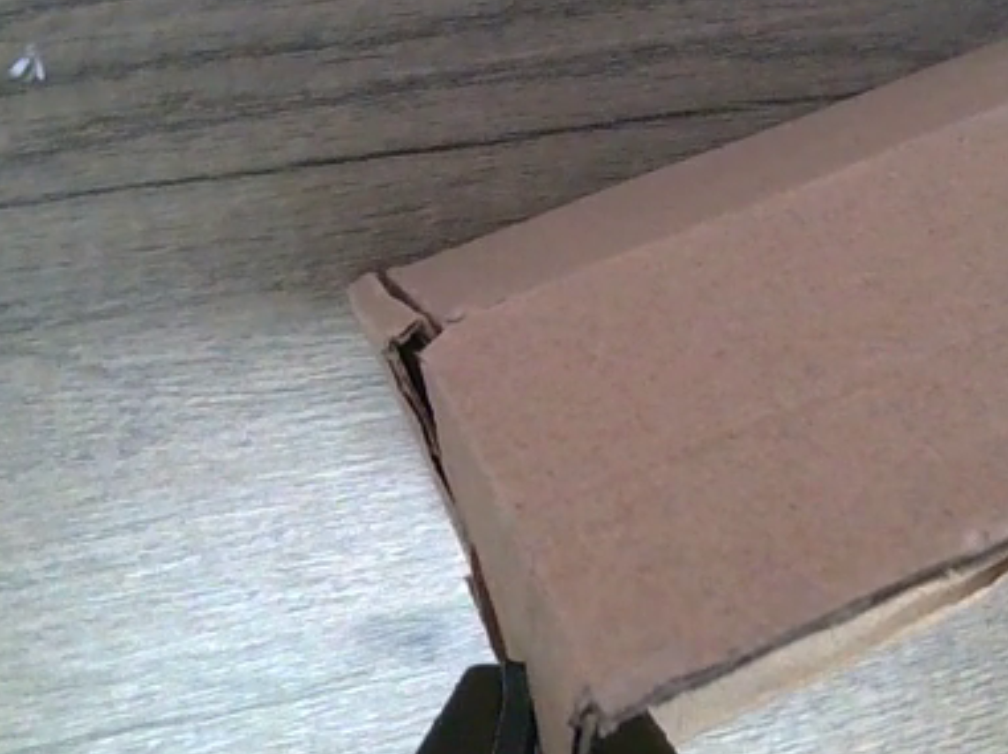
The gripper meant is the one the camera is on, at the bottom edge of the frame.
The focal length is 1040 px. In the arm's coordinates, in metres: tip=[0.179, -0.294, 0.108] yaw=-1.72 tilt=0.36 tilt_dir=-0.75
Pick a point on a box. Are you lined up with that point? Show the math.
Box: pixel (752, 406)
Where the gripper would land: (429, 458)
Gap right in the image ≈ 0.017 m
Gap up in the image ≈ 0.031 m
Image right, in the arm's axes = (cos(yaw), sin(yaw)) = (cos(-1.72), sin(-1.72)) = (-0.149, -0.989)
Image up, in the arm's axes = (-sin(yaw), cos(yaw)) = (0.989, -0.149)
Move = gap right × image right + gap up × image up = 0.017 × (-0.149, -0.989) + 0.031 × (0.989, -0.149) = (0.028, -0.021) m
Goal = tip + move = (0.179, -0.294) + (0.028, -0.021) = (0.207, -0.315) m
Length of the move = √(0.028² + (-0.021)²) = 0.035 m
Lined up (within 0.02 m)? 0.035 ≥ 0.02, so no
